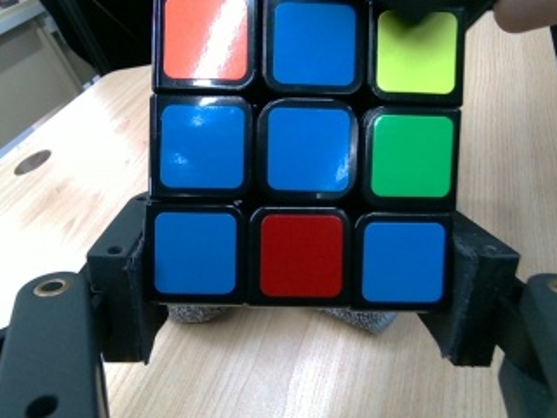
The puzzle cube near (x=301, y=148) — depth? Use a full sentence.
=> The puzzle cube near (x=301, y=148) sits 7.7cm from the camera.
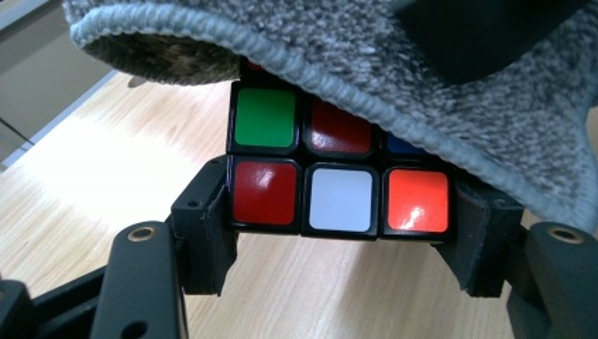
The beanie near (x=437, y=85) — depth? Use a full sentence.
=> The beanie near (x=437, y=85) sits 8.7cm from the camera.
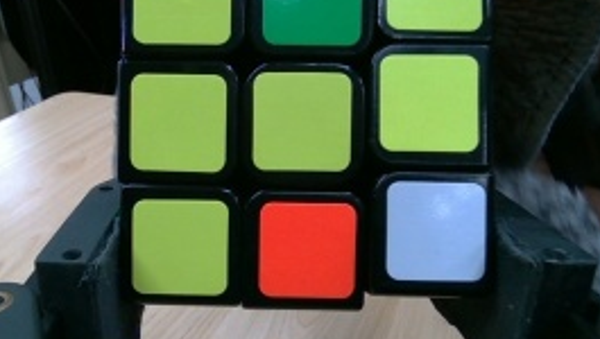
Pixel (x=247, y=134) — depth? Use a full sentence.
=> Pixel (x=247, y=134) sits 8.2cm from the camera.
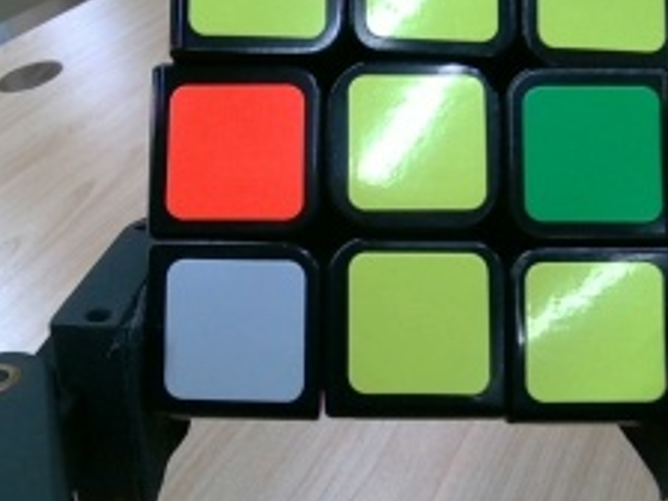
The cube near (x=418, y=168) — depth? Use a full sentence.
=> The cube near (x=418, y=168) sits 7.7cm from the camera.
